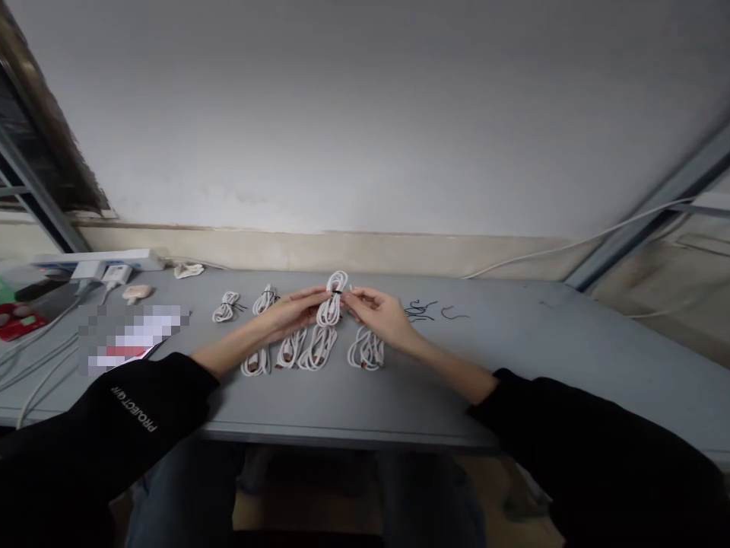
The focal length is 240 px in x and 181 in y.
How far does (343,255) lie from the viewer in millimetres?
544

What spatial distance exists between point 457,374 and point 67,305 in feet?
2.005

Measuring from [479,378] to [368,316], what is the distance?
0.432 ft

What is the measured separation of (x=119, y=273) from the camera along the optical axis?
0.383 meters

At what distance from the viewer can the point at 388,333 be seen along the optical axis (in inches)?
12.05

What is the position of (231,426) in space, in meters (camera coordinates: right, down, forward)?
(-0.140, 0.216, 0.225)

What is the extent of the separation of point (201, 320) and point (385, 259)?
0.415 m

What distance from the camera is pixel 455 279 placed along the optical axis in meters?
0.636

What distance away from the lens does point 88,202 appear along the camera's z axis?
0.366 metres

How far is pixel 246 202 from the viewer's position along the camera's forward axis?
0.436 meters

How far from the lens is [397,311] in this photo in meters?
0.320

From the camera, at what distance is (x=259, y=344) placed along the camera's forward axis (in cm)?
27.8

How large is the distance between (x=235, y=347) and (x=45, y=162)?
582 mm

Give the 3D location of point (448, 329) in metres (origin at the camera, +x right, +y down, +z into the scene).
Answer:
(0.124, 0.116, 0.426)

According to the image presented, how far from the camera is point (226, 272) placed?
1.632ft

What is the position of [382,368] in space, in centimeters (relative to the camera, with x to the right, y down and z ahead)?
(2.0, 16.8, 34.1)
